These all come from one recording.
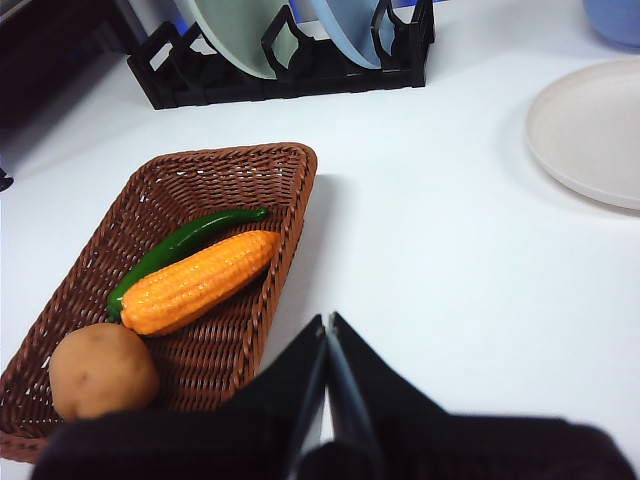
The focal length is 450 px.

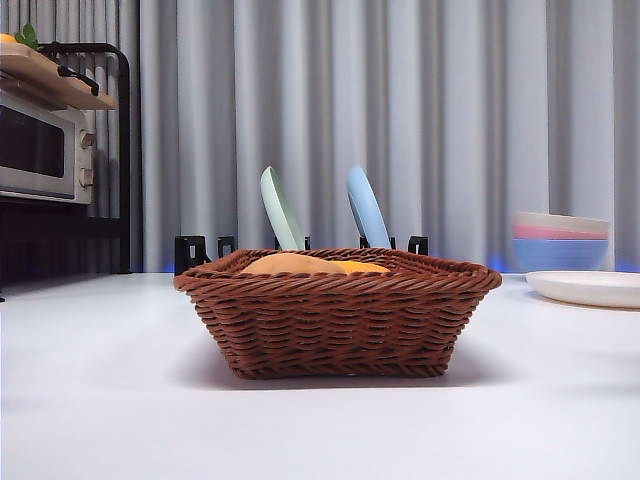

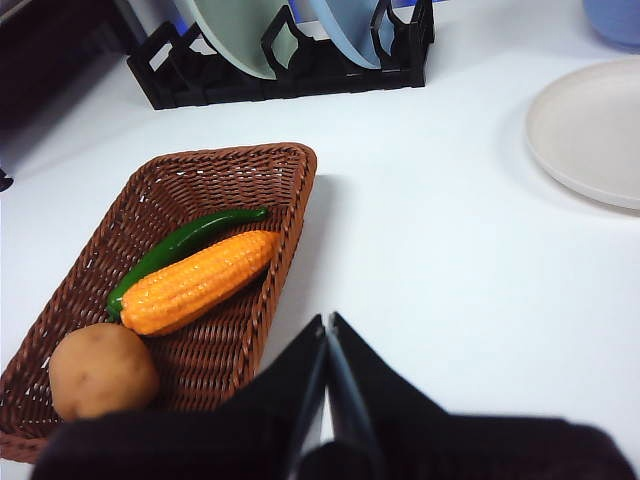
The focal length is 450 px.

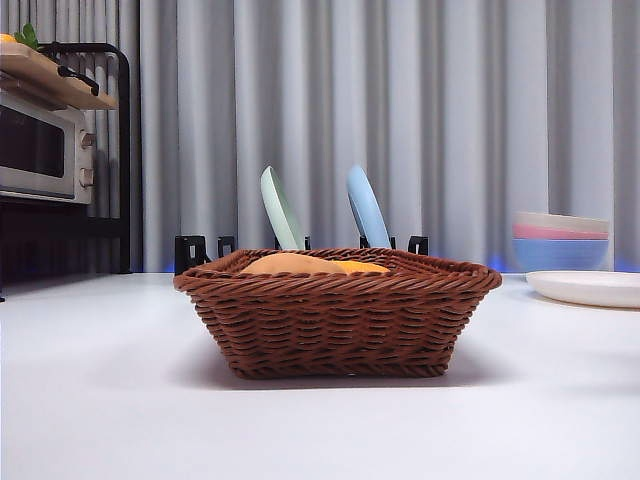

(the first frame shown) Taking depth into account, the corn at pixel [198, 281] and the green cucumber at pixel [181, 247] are 7.3 centimeters apart.
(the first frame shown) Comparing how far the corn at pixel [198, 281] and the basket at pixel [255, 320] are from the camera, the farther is the corn.
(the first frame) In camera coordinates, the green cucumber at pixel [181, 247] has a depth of 41.1 centimeters.
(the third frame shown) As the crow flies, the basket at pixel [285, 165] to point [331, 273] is 11.5 centimeters.
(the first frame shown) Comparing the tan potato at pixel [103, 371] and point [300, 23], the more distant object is point [300, 23].
